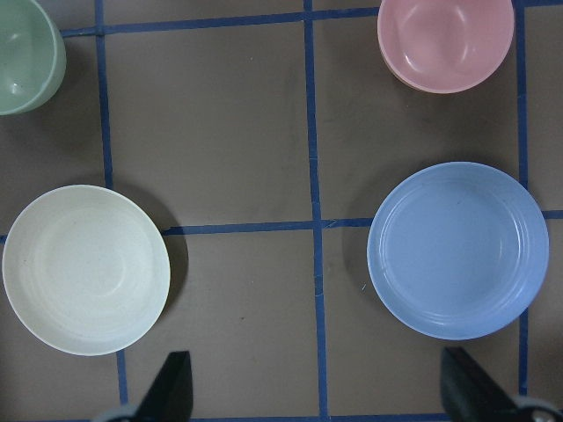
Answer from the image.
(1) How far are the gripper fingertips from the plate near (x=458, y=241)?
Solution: ~37.0 cm
